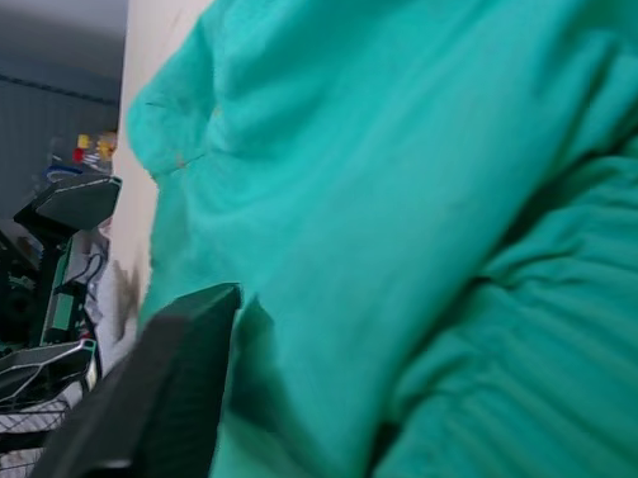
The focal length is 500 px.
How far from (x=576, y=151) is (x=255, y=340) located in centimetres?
6.3

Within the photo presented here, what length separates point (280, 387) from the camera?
0.09 meters

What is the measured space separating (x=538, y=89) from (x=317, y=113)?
0.197 ft

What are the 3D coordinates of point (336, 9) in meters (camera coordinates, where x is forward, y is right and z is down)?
(0.104, 0.004, -0.048)

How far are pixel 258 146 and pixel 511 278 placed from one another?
82 mm

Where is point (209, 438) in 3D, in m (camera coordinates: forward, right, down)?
(0.074, -0.016, 0.030)

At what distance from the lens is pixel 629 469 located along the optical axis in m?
0.07

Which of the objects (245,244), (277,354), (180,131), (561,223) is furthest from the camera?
(180,131)

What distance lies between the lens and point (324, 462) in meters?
0.08

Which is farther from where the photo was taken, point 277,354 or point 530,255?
point 277,354

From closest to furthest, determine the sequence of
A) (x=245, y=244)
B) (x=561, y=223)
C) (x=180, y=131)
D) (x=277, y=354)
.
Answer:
1. (x=561, y=223)
2. (x=277, y=354)
3. (x=245, y=244)
4. (x=180, y=131)

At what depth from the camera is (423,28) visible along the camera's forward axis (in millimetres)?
90

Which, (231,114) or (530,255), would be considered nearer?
(530,255)

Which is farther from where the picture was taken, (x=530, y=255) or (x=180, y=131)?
(x=180, y=131)

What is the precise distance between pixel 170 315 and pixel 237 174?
6.8cm

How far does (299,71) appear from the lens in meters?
0.12

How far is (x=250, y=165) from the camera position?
134 millimetres

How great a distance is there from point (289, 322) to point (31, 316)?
251 mm

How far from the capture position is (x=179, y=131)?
19.6cm

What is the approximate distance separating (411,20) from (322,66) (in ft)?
0.08

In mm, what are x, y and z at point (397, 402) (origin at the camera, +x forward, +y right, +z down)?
(69, 11, 23)

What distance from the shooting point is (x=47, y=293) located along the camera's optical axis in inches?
11.45

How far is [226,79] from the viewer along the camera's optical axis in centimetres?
13.0
